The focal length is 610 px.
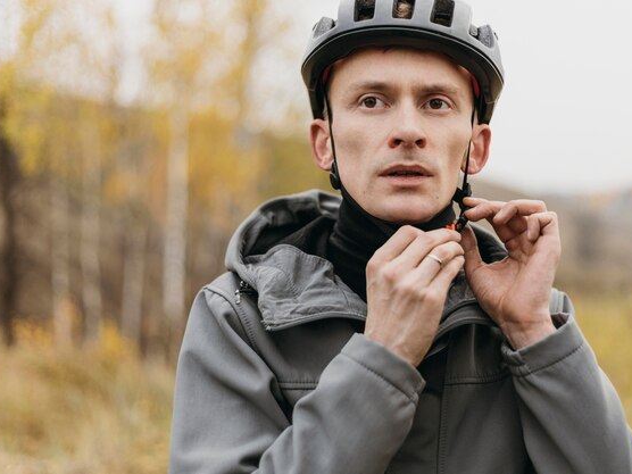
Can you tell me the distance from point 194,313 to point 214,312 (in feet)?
0.31

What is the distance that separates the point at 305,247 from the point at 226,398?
0.67m

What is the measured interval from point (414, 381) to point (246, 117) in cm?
1579

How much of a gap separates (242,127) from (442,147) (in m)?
15.5

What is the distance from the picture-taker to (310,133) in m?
2.45

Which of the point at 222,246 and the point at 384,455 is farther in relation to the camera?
the point at 222,246

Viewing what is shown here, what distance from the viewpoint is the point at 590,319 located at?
12.6 m

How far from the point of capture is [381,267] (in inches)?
68.3

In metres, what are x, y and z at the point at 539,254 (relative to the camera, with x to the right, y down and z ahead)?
(0.70, 0.05, 1.93)

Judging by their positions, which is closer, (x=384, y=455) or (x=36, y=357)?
(x=384, y=455)

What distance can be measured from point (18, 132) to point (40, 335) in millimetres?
5077

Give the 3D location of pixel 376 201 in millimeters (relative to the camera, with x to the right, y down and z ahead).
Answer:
(201, -116, 2026)

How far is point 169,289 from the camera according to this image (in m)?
16.1

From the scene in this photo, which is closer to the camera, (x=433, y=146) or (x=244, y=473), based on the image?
(x=244, y=473)

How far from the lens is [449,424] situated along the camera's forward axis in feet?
6.20

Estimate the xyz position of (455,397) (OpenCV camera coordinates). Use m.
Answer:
(0.43, 0.50, 1.91)

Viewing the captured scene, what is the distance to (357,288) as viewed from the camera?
2.12 m

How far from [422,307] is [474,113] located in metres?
0.93

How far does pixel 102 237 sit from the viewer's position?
29900mm

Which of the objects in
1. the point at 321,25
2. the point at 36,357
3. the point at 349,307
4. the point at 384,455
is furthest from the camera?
the point at 36,357

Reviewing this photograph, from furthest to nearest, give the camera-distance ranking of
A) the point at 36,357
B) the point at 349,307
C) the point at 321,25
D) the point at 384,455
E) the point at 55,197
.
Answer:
the point at 55,197, the point at 36,357, the point at 321,25, the point at 349,307, the point at 384,455

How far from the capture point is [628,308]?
44.9ft

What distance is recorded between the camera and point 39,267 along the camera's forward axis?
25.1 m
